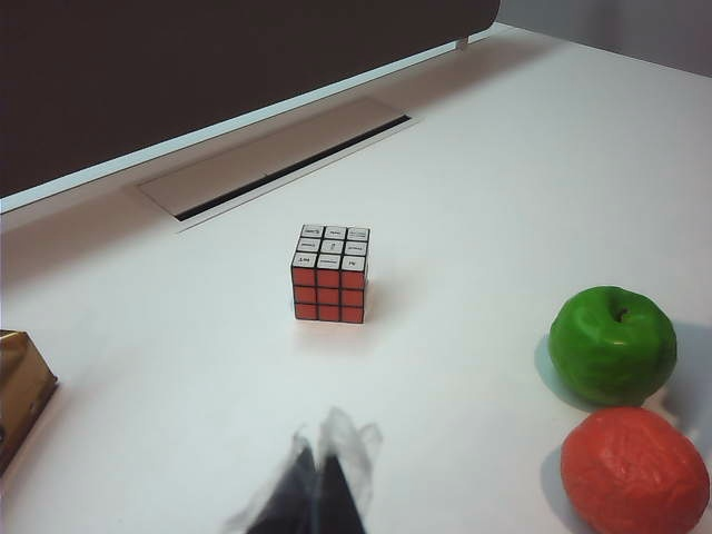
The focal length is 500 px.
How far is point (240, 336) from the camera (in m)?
0.402
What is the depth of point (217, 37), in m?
0.583
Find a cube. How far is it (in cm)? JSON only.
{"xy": [329, 261], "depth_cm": 38.6}
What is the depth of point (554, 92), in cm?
80.9
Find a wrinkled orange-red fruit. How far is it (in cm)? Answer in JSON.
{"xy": [634, 475], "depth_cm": 25.5}
